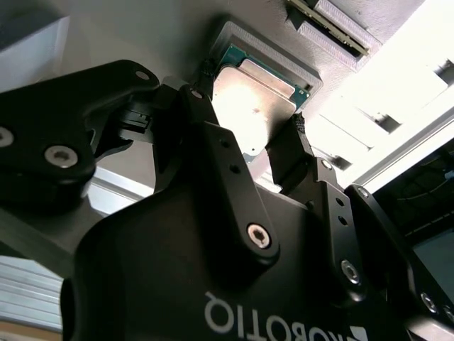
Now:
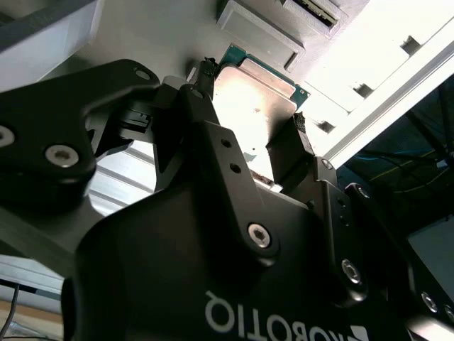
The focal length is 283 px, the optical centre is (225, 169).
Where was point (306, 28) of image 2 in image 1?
[325, 57]
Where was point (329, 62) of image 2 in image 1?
[349, 92]
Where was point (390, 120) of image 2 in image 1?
[417, 157]
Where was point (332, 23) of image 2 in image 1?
[360, 53]
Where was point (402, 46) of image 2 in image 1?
[437, 72]
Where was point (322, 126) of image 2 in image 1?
[336, 162]
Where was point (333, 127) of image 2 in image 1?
[349, 164]
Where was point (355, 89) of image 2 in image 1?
[377, 121]
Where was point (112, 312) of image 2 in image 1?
on the gripper
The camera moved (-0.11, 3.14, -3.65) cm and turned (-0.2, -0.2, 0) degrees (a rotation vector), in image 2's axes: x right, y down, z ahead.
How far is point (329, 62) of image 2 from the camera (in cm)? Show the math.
Match in image 1: (349, 92)
Lens distortion: small
Without the rotation = (349, 92) rotated by (0.2, 0.2, 0) degrees = (350, 91)
Parallax in y = 91 - 62 = 29 px
Pixels from centre = 91 - 169 = -78 px
Depth = (focal length * move down - pixels from centre * move ahead) / parallax = (283 * 3.14 - (-78) * (-3.65)) / 29 = (888.62 - 284.7) / 29 = 603.92 / 29 = 20.8 cm
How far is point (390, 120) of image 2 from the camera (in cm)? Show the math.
Match in image 1: (417, 157)
Lens distortion: small
Without the rotation = (417, 157) rotated by (0.2, 0.2, 0) degrees = (418, 156)
Parallax in y = 156 - 120 = 36 px
Pixels from centre = 156 - 169 = -13 px
Depth = (focal length * move down - pixels from centre * move ahead) / parallax = (283 * 3.14 - (-13) * (-3.65)) / 36 = (888.62 - 47.45) / 36 = 841.17 / 36 = 23.4 cm
